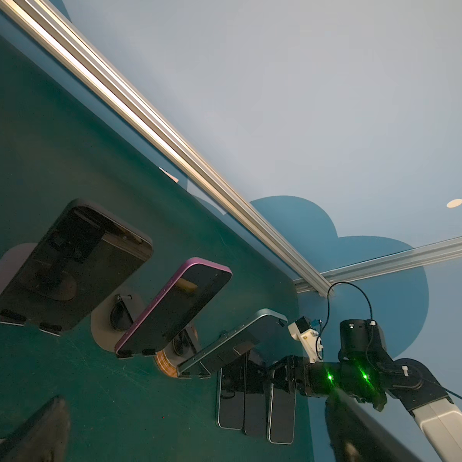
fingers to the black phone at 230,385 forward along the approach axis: 0.259 m
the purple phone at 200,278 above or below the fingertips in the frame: above
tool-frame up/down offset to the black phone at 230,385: down by 0.319 m
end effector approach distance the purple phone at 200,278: 0.158 m
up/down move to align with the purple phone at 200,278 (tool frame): down by 0.046 m
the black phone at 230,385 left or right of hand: right
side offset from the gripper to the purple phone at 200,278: right by 0.007 m
